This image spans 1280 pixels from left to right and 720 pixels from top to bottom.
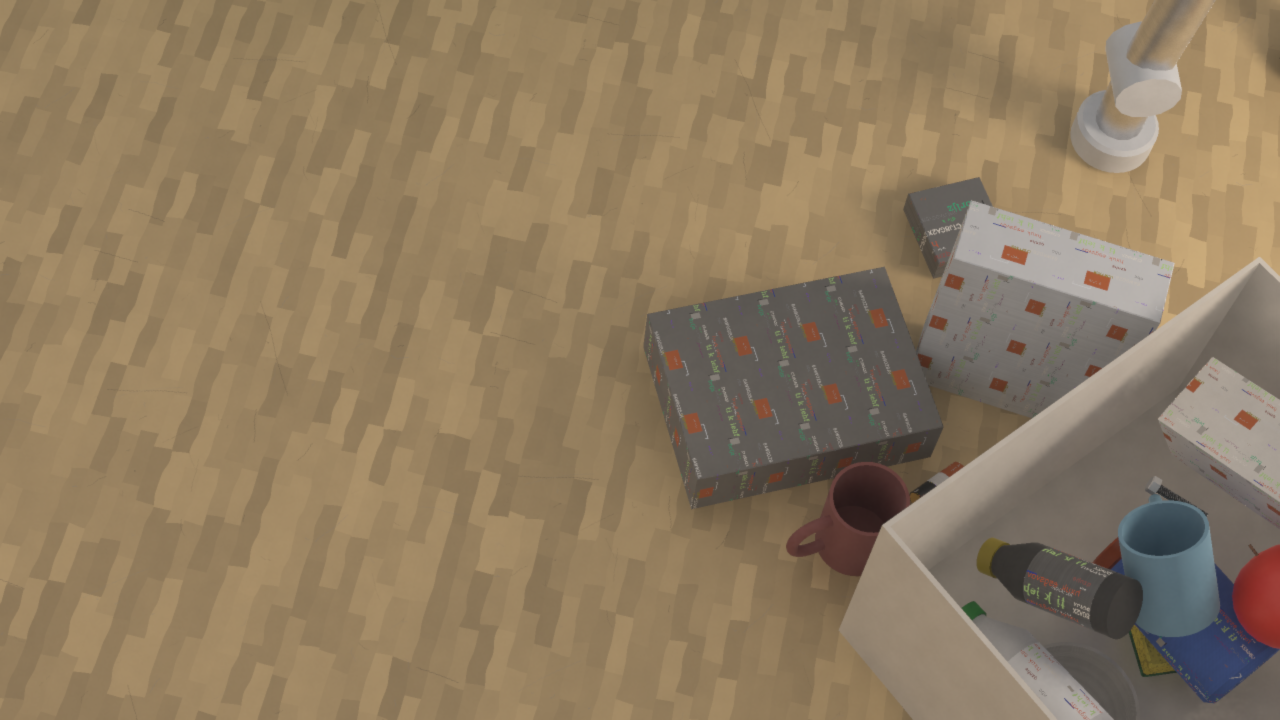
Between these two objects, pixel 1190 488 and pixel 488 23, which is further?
pixel 488 23

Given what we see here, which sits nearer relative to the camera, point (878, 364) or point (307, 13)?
point (878, 364)

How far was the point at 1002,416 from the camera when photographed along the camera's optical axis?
1735mm

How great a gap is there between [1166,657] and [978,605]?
155 mm

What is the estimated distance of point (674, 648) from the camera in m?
1.615

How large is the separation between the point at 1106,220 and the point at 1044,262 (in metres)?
0.301

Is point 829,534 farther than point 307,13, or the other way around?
point 307,13

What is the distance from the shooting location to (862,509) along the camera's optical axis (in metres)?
1.680

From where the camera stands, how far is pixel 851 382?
1.673m

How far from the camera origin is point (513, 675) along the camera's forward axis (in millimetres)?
1596

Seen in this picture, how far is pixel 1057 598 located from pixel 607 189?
1.938 feet

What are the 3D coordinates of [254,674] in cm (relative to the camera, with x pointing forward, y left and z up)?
(158.4, 31.2, -25.5)

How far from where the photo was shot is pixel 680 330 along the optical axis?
1.687m

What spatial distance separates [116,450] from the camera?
1.671 meters

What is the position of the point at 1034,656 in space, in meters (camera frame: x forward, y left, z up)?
(1.536, -0.310, -0.233)

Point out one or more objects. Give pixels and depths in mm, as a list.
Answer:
- bottle [1064, 585]: 1487 mm

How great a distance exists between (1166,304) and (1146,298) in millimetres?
257

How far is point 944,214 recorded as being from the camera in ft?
5.901
